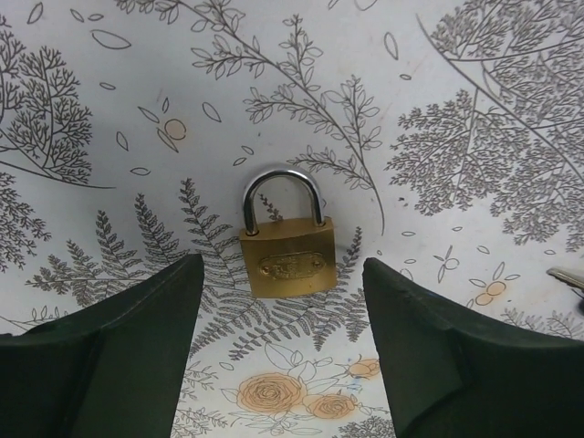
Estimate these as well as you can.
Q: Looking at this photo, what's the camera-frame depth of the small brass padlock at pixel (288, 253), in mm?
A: ~140mm
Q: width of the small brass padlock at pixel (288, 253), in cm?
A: ~3.7cm
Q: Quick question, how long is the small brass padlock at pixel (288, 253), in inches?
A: ~2.1in
